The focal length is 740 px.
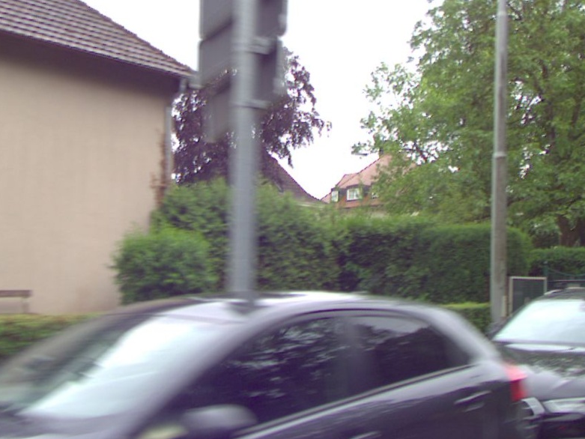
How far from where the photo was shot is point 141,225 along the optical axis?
1729 cm

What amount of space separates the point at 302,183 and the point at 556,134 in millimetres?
38796

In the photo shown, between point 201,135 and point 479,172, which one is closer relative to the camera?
point 479,172

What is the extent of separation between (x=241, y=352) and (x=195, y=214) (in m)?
13.3

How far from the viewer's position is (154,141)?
17674mm

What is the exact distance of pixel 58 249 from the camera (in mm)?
15653

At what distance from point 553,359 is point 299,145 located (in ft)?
169

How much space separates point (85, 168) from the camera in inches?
639

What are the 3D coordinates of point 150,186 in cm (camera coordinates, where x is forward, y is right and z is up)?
(1753, -342, 76)

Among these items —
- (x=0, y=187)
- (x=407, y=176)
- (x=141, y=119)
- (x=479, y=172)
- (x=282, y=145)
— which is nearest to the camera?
(x=0, y=187)

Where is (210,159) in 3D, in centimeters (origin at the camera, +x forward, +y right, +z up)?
(5160, -578, 401)

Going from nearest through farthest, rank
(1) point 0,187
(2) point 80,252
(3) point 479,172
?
(1) point 0,187 < (2) point 80,252 < (3) point 479,172

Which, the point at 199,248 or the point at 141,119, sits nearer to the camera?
the point at 199,248

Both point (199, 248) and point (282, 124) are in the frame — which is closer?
point (199, 248)

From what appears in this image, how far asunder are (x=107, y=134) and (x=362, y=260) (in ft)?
26.0

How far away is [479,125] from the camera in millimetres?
25763

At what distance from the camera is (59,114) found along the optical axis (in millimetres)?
15851

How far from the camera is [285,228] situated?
746 inches

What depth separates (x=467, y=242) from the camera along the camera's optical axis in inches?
712

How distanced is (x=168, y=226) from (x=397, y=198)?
1061 inches

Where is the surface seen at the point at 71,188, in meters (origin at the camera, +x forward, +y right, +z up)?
(15.99, -4.88, 0.67)

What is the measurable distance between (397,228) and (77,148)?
8422 mm

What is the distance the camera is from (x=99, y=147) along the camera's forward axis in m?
16.5
